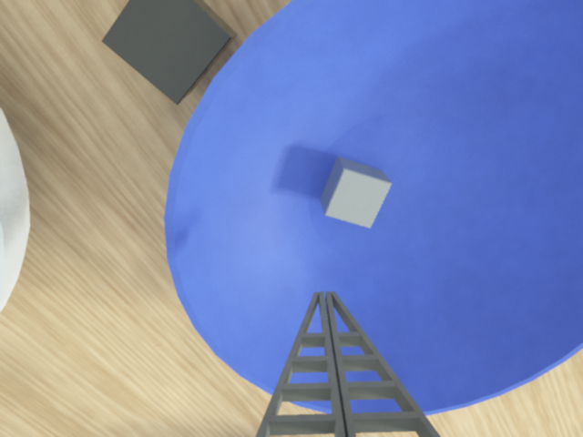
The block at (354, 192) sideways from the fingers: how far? right 0.7 inches
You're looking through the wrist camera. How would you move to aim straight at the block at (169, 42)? left 1.9 inches / up 2.9 inches
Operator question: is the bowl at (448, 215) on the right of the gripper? yes
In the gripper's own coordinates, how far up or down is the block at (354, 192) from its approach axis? up 0.6 inches
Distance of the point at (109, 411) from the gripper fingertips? approximately 7.7 inches
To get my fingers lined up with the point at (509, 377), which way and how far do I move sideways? right 3.5 inches
